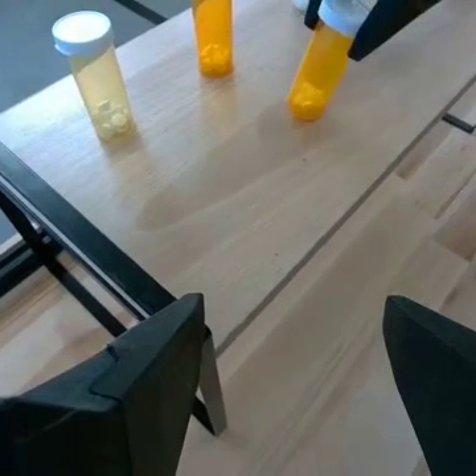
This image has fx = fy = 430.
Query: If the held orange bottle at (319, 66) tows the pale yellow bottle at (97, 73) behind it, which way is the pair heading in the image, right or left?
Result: right
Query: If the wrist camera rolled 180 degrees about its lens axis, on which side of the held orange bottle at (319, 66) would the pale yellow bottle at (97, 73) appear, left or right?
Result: right
